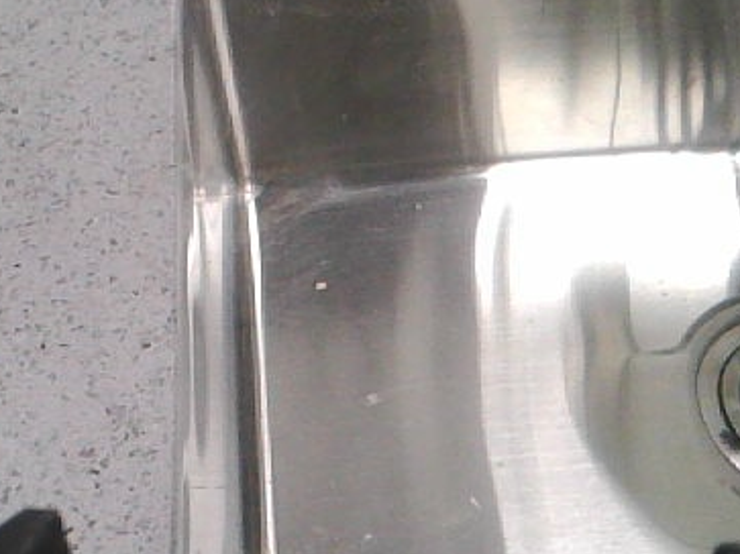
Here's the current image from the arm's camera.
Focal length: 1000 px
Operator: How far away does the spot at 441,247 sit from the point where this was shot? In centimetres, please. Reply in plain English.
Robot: From the viewpoint of this photo, the spot at 441,247 is 54.7 cm away.
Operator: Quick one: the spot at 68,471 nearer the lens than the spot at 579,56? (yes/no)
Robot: yes
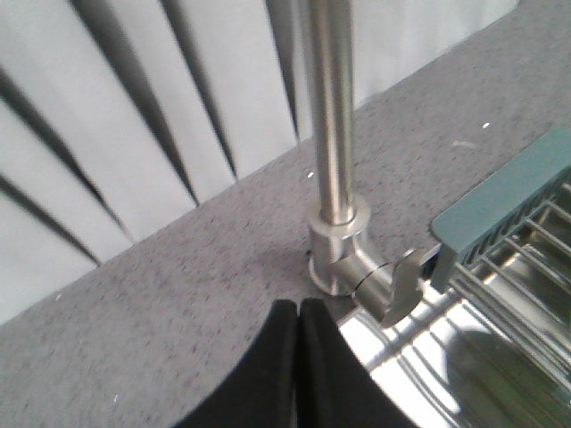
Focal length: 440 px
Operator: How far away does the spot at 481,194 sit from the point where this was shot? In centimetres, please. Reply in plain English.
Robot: From the viewpoint of this photo, the spot at 481,194 is 39.4 cm away.
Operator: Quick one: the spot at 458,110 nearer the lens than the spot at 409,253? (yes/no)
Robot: no
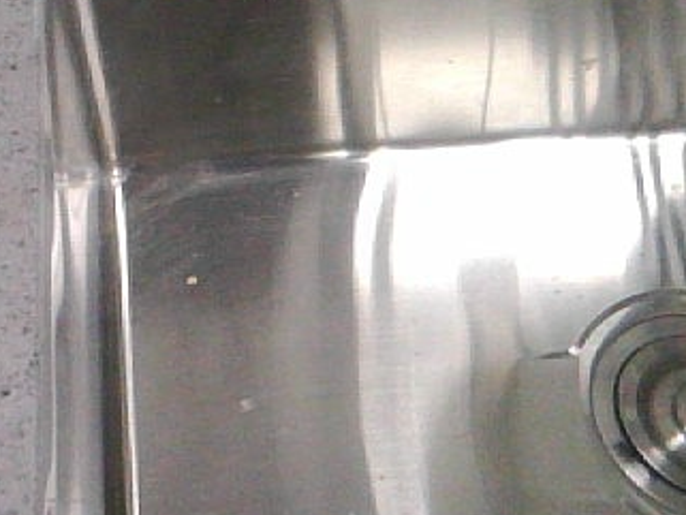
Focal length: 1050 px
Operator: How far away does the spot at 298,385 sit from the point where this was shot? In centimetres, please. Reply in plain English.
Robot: From the viewpoint of this photo, the spot at 298,385 is 49.6 cm away.
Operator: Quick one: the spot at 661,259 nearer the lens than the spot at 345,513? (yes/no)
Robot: no
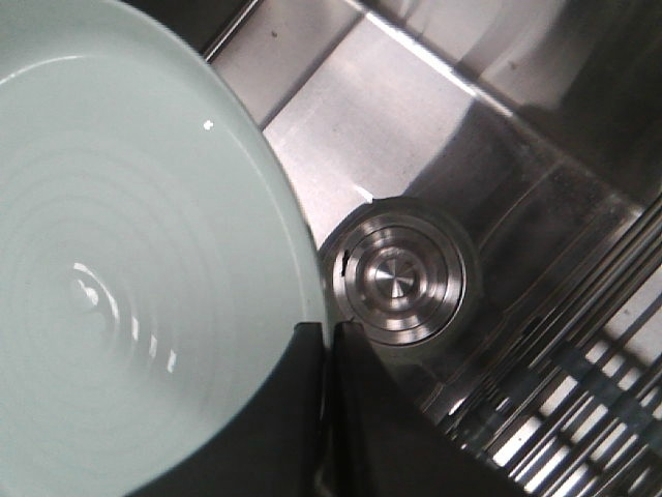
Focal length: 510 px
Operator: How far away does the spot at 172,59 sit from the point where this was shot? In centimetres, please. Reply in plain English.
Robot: From the viewpoint of this photo, the spot at 172,59 is 13.2 cm away.
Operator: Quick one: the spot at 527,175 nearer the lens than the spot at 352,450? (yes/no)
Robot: no
